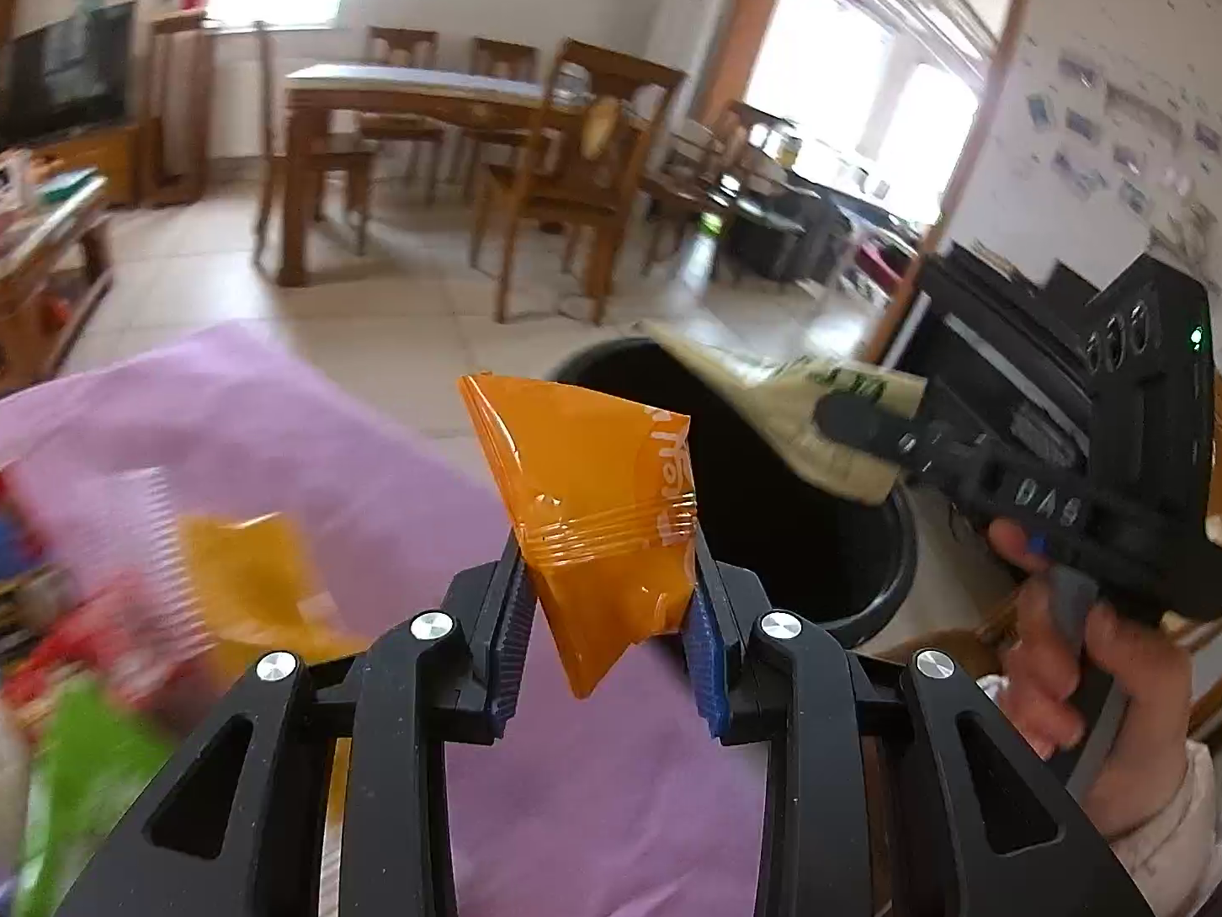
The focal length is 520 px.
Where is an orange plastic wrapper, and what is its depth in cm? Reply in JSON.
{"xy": [596, 499], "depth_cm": 10.0}
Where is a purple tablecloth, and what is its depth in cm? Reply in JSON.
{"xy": [276, 415], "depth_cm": 24.5}
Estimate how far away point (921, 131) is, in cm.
352.8
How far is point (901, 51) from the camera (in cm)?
331.9
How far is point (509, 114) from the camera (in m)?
1.53
